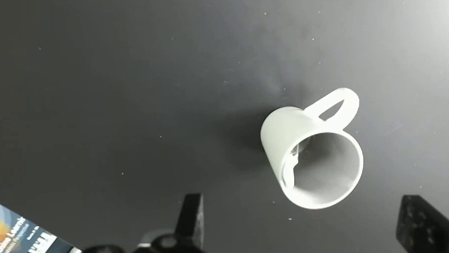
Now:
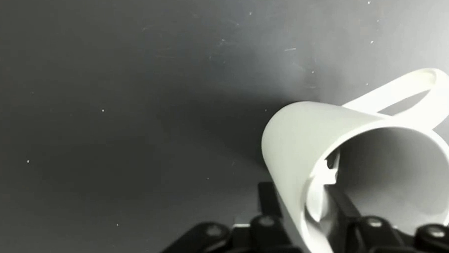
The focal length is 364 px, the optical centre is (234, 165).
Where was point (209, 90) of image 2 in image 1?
[222, 112]
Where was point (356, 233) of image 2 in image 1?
on the gripper
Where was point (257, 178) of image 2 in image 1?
[259, 160]
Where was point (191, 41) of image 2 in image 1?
[206, 85]
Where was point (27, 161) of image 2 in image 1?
[123, 172]
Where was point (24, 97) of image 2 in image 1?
[116, 136]
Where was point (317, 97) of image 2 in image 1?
[291, 103]
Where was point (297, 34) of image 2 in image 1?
[271, 68]
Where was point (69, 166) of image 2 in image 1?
[146, 171]
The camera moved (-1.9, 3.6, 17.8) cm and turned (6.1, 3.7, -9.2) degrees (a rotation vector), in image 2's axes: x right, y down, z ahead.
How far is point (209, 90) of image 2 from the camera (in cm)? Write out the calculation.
Same point in image 1: (222, 112)
Lens distortion: small
With the camera's turn undone = (222, 112) rotated by (-6.1, -3.7, 9.2) degrees = (204, 148)
Disparity in y = 148 - 90 = 58 px
Pixels from centre = 148 - 165 = -17 px
Depth = (focal length × move down - pixels from centre × move ahead) / disparity = (364 × 3.6 - (-17) × 17.8) / 58 = (1310.4 - (-302.6)) / 58 = 1613 / 58 = 27.8 cm
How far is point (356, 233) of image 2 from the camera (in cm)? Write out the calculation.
Same point in image 1: it moves with the camera, so can't triangulate
Depth ≈ 12.4 cm
